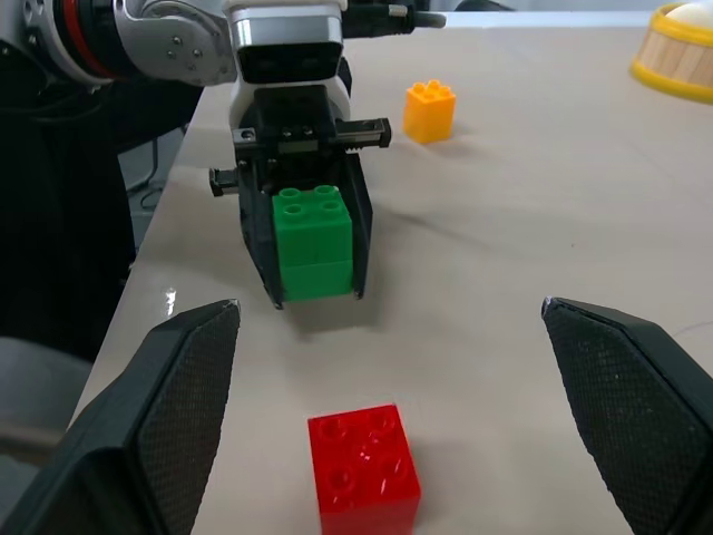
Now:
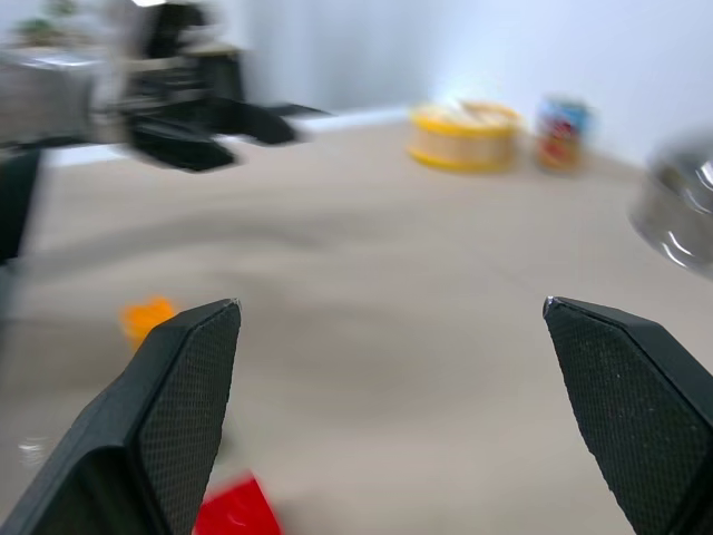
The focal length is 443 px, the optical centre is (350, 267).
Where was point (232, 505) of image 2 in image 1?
[356, 421]
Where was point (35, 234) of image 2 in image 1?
[208, 91]
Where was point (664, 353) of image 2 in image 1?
on the gripper
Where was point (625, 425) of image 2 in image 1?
on the gripper
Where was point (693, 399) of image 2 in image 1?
on the gripper
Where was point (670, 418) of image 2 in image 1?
on the gripper
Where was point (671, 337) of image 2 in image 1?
on the gripper
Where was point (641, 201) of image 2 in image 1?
out of view
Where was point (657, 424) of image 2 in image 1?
on the gripper
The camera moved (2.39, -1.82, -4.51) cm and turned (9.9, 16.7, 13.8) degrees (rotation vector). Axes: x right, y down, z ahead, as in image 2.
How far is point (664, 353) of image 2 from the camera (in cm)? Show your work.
Same point in image 1: it moves with the camera, so can't triangulate
Depth by eye ≈ 6.9 cm
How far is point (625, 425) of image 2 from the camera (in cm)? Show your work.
Same point in image 1: it moves with the camera, so can't triangulate
Depth by eye ≈ 7.2 cm
